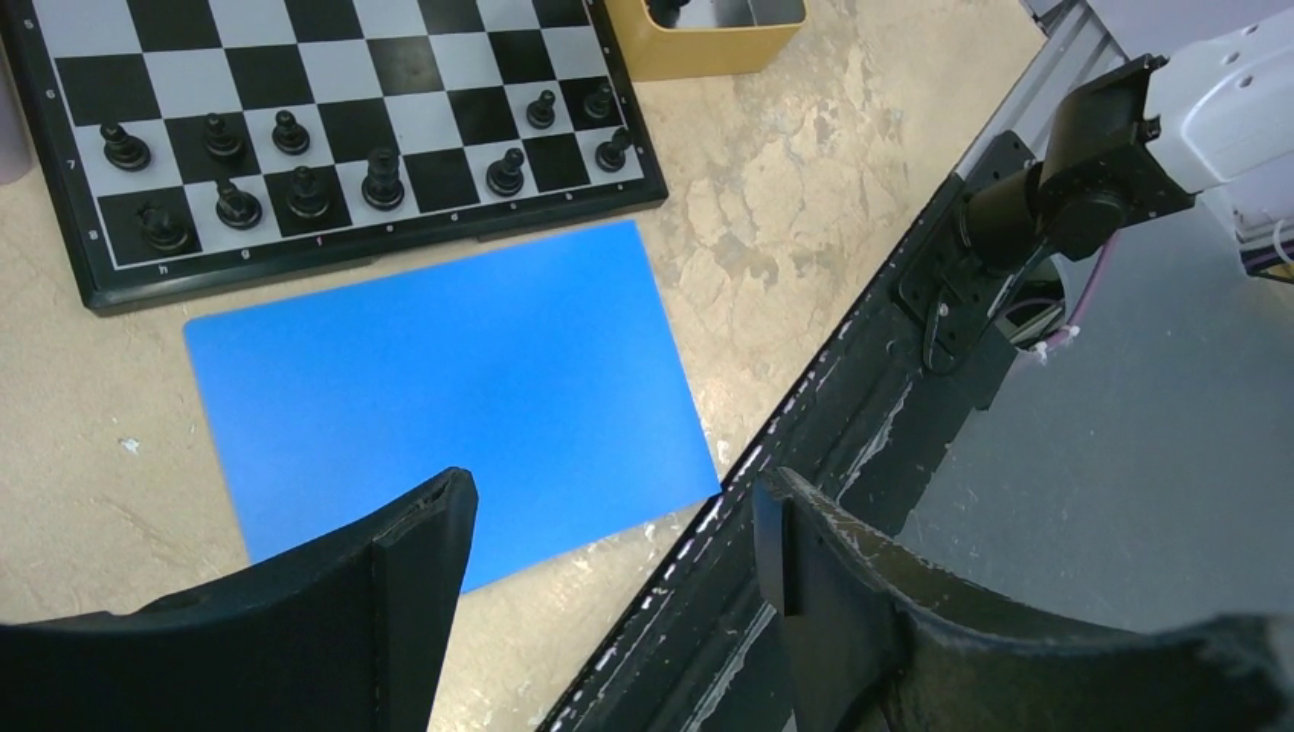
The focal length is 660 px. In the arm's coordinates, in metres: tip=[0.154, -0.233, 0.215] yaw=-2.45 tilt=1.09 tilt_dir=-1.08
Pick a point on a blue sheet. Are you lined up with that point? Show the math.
Blue sheet: at (487, 365)
Where the gripper would land, going straight down: (494, 504)
Error right in the picture ≈ -0.008 m
Error up in the picture ≈ 0.070 m
Picture right, in the arm's axes = (cos(yaw), sin(yaw)) = (cos(-2.45), sin(-2.45)) = (-0.770, -0.638)
Picture up, in the arm's axes = (-sin(yaw), cos(yaw)) = (0.638, -0.770)
Move = error right · picture right + error up · picture up = -0.008 · (-0.770, -0.638) + 0.070 · (0.638, -0.770) = (0.051, -0.049) m
New position = tip + move = (0.154, -0.233) + (0.051, -0.049) = (0.205, -0.282) m
Length of the move = √(0.051² + (-0.049)²) = 0.071 m
Lined up (within 0.02 m)? 0.071 ≥ 0.02, so no
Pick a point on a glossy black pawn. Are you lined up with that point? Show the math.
Glossy black pawn: at (127, 153)
Where the gripper would land, going straight down: (494, 504)
Error right in the picture ≈ -0.166 m
Error up in the picture ≈ 0.144 m
Picture right, in the arm's axes = (cos(yaw), sin(yaw)) = (cos(-2.45), sin(-2.45)) = (-0.770, -0.638)
Picture up, in the arm's axes = (-sin(yaw), cos(yaw)) = (0.638, -0.770)
Move = error right · picture right + error up · picture up = -0.166 · (-0.770, -0.638) + 0.144 · (0.638, -0.770) = (0.220, -0.005) m
New position = tip + move = (0.154, -0.233) + (0.220, -0.005) = (0.374, -0.238) m
Length of the move = √(0.220² + (-0.005)²) = 0.220 m
Lined up (within 0.02 m)? 0.220 ≥ 0.02, so no
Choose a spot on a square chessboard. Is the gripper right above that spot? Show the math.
Square chessboard: at (411, 80)
Where the gripper would land, going straight down: (494, 504)
Error right in the picture ≈ -0.058 m
Error up in the picture ≈ 0.213 m
Picture right, in the arm's axes = (cos(yaw), sin(yaw)) = (cos(-2.45), sin(-2.45)) = (-0.770, -0.638)
Picture up, in the arm's axes = (-sin(yaw), cos(yaw)) = (0.638, -0.770)
Move = error right · picture right + error up · picture up = -0.058 · (-0.770, -0.638) + 0.213 · (0.638, -0.770) = (0.181, -0.127) m
New position = tip + move = (0.154, -0.233) + (0.181, -0.127) = (0.335, -0.360) m
Length of the move = √(0.181² + (-0.127)²) = 0.221 m
Lined up (within 0.02 m)? 0.221 ≥ 0.02, so no
